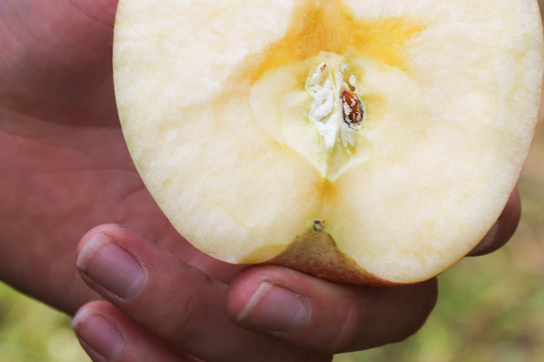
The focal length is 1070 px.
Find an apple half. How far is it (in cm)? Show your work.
Location: (330, 83)
Edges: (114, 57), (537, 106)
Span in the image = sqrt((537 - 114)^2 + (106 - 57)^2) = 426 px
Real span: about 8.2 cm
Distance = focal length * real span / span in the image = 1070 * 8.2 / 426 = 20.6 cm
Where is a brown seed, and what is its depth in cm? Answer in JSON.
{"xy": [351, 108], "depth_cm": 21.3}
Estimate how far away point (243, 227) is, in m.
0.205
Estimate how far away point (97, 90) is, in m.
0.260
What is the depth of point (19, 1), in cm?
25.3
